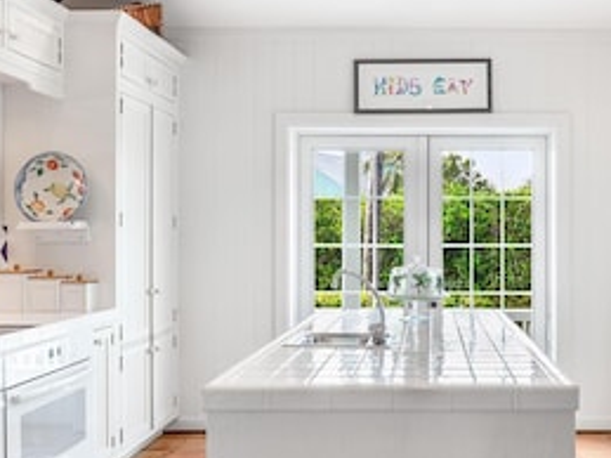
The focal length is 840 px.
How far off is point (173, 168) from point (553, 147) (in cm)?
231

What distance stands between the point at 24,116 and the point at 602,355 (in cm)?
352

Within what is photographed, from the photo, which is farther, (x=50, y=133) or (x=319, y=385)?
(x=50, y=133)

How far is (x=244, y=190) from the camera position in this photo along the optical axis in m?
5.25

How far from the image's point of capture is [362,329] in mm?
3233

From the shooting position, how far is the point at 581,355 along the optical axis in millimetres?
5022

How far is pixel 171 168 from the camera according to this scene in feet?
16.8

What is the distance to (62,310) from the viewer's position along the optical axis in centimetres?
405

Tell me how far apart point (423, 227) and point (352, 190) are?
51 cm

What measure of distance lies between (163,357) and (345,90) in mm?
1928

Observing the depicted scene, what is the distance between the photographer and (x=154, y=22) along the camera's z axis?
15.7ft

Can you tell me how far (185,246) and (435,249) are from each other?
1553 millimetres

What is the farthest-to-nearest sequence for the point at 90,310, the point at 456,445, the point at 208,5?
the point at 208,5 > the point at 90,310 > the point at 456,445

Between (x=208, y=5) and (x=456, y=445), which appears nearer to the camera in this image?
(x=456, y=445)

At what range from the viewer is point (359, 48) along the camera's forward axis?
17.0ft

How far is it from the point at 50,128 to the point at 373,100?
6.20ft

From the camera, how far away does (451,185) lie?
208 inches

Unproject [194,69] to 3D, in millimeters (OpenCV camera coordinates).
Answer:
(-662, -970, 5298)

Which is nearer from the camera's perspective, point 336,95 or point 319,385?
point 319,385

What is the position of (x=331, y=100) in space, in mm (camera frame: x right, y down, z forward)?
(171, -786, 5214)

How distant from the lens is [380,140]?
529cm

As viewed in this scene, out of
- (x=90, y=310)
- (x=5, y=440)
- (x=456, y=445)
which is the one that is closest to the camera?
(x=456, y=445)

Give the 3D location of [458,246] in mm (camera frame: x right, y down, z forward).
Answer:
(978, 113, 5269)
